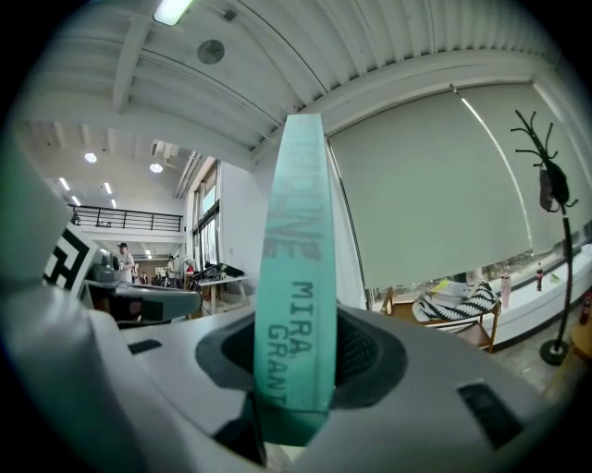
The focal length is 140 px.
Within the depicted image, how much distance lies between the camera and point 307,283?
0.234 ft

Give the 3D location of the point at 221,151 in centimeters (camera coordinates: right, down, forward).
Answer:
(-107.4, -116.3, 159.8)

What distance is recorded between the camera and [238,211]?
2.298 meters

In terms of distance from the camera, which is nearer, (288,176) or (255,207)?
(288,176)

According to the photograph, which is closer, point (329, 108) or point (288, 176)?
point (288, 176)

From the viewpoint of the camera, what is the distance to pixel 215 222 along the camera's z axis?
11.732 feet

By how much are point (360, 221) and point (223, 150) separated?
1984 mm

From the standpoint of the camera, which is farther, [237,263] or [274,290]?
[237,263]

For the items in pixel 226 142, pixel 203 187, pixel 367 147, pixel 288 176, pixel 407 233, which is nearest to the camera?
pixel 288 176

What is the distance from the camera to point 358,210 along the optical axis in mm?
1330

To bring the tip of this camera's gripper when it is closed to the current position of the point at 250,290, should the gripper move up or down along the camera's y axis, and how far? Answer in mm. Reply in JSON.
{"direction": "down", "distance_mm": 787}

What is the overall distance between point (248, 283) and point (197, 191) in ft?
19.375

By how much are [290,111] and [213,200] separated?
370.6 centimetres

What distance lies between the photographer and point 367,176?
1.279 metres

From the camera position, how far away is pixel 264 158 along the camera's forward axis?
6.461ft

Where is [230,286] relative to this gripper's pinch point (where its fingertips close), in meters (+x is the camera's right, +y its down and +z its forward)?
(-1.268, 0.897, 2.235)

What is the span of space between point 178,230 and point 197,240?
6.205 ft

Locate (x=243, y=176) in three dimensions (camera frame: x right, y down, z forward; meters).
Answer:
(-0.995, -1.044, 2.273)

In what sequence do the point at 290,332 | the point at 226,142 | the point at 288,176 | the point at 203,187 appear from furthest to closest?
the point at 203,187 > the point at 226,142 > the point at 288,176 > the point at 290,332

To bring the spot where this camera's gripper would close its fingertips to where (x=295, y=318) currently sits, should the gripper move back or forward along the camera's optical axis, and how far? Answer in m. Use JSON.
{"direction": "back", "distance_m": 0.042}

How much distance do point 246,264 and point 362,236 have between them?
1690 mm

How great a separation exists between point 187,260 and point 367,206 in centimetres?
558.0

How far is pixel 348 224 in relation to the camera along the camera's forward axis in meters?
1.301

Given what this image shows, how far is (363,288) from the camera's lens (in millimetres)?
1244

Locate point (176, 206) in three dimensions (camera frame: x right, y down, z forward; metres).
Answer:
(-5.977, -1.412, 5.384)

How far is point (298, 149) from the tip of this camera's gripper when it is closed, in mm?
127

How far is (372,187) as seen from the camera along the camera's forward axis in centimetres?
125.3
